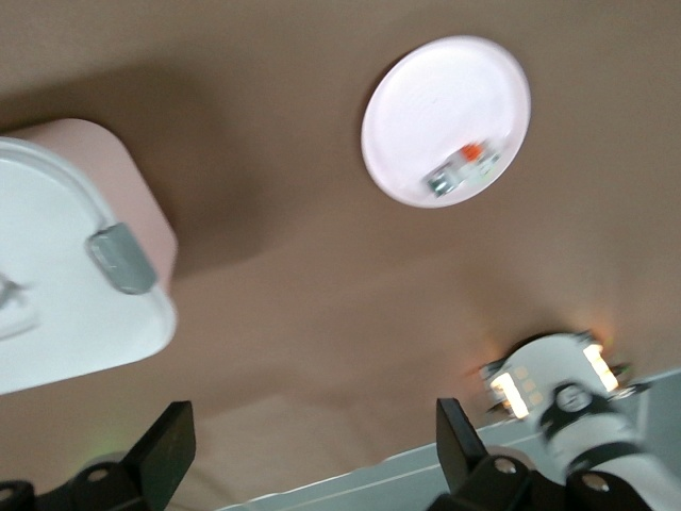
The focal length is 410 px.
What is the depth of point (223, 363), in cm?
66.1
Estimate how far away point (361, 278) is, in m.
0.584
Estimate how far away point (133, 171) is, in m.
0.436
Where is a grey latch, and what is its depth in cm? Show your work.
Pixel: (114, 247)
Opposite edges: (103, 230), (142, 293)
Size in pixels = √((142 − 103)² + (293 − 230)²) = 74 px
Real size ≈ 6.4 cm
Depth = focal length × real size / size in pixels = 410 × 6.4 / 74 = 35.5 cm
